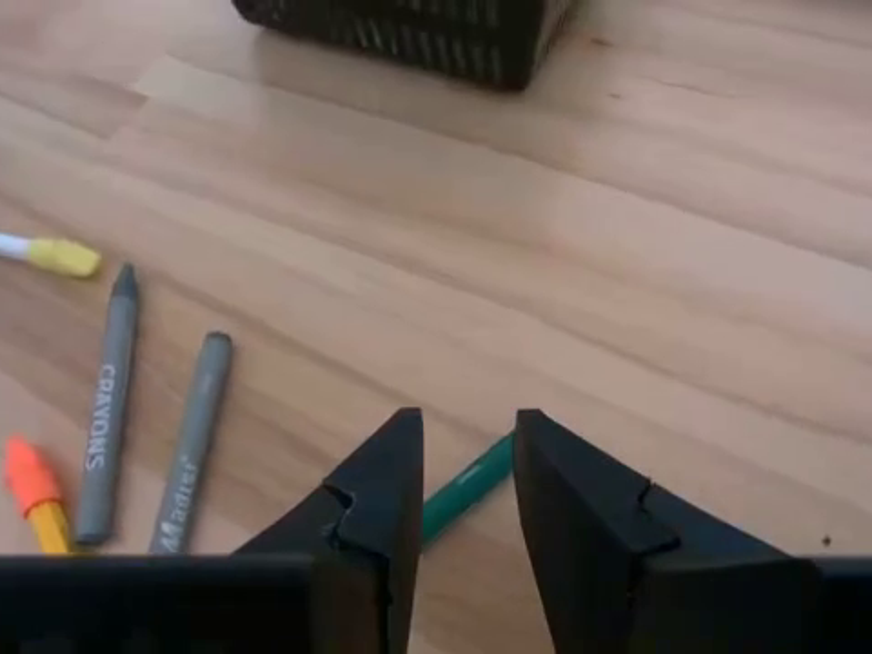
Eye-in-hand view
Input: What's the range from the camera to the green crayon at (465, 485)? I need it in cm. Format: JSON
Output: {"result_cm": 14.5}
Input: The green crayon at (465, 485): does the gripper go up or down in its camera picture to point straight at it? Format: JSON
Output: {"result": "down"}
